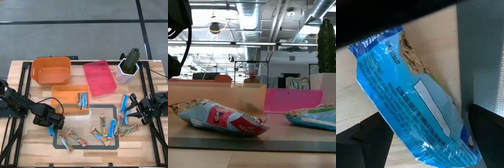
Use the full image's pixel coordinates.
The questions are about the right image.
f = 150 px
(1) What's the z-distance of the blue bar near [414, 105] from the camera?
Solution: 7.8 cm
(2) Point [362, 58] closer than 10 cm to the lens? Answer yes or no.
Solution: yes
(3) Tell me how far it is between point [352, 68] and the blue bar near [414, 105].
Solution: 4.6 cm
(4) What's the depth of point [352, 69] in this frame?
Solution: 9.2 cm
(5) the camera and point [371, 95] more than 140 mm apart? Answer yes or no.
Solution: no
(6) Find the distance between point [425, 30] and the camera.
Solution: 8.2 cm
